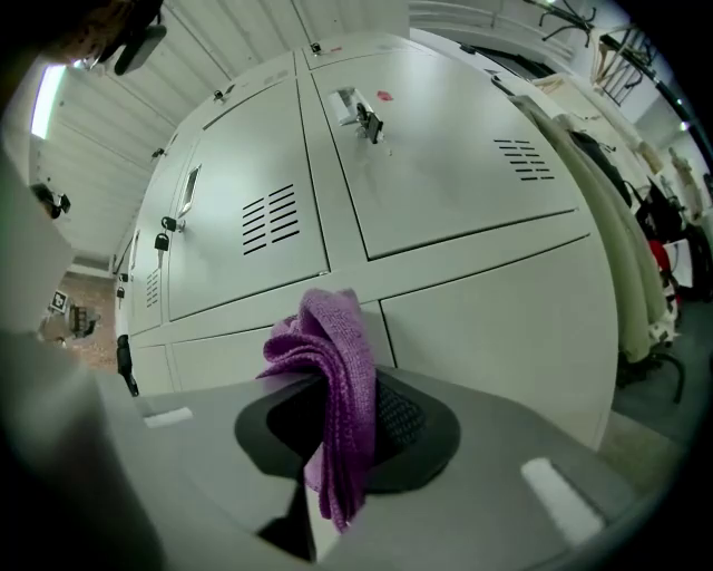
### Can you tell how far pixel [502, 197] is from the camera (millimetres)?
113

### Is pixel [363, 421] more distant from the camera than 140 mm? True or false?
false

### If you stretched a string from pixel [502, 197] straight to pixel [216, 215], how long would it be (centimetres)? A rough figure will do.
31

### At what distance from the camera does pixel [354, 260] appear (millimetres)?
128

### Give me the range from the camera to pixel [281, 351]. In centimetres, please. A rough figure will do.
10

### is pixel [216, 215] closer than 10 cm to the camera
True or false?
false

